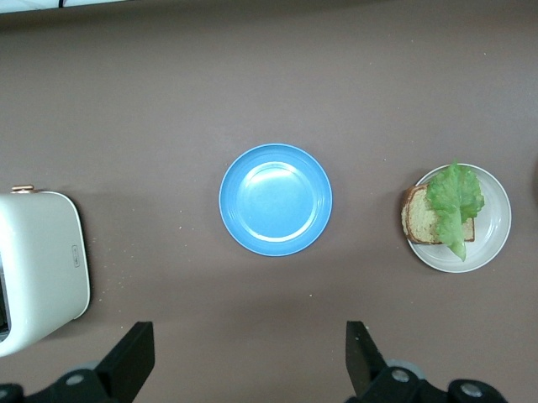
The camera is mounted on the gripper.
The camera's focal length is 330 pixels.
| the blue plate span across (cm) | 19.8 |
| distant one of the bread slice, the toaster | bread slice |
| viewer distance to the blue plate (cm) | 59.1 |
